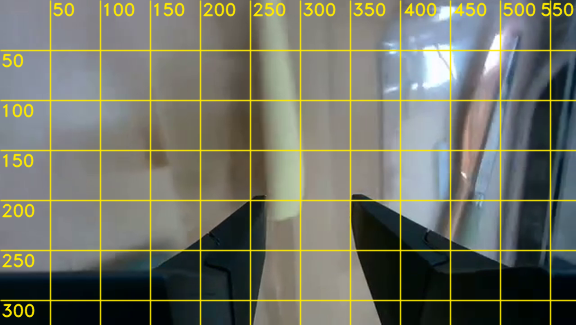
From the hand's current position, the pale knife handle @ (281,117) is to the left.
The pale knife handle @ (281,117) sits 14.8 centimeters from the camera.
